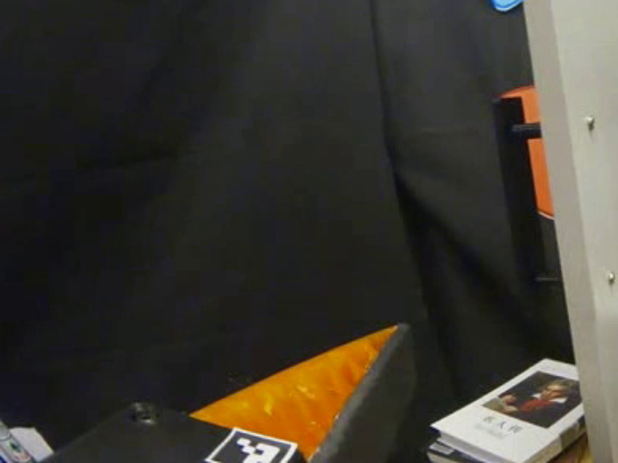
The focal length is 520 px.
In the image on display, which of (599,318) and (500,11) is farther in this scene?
(500,11)

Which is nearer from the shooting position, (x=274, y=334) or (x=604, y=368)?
(x=604, y=368)

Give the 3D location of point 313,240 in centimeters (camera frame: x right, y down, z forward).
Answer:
(0.8, 1.9, 92.4)

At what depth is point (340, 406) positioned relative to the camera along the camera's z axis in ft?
0.405

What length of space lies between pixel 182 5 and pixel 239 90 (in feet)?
0.626

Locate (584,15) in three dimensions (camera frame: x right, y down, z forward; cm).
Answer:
(14.4, -13.3, 21.9)

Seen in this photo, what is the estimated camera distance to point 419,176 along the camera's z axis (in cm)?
93.2

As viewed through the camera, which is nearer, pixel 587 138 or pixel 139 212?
pixel 587 138

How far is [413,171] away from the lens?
93.7cm

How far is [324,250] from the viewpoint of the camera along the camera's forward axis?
3.069 feet

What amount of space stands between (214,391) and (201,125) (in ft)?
1.612

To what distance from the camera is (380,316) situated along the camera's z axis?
0.997m

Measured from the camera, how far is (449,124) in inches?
33.96

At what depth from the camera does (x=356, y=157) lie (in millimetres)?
959

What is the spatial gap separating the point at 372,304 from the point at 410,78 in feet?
1.629

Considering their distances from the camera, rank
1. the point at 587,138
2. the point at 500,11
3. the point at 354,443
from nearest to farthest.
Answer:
the point at 354,443, the point at 587,138, the point at 500,11

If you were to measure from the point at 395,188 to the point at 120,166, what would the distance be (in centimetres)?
52.5

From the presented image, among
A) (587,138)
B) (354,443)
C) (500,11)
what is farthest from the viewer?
(500,11)

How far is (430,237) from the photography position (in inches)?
37.69

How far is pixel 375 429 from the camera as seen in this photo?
126 millimetres

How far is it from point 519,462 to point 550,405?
0.472 ft

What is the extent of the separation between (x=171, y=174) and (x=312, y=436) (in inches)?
28.78

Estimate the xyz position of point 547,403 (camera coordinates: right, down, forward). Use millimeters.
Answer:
(294, 291, 626)
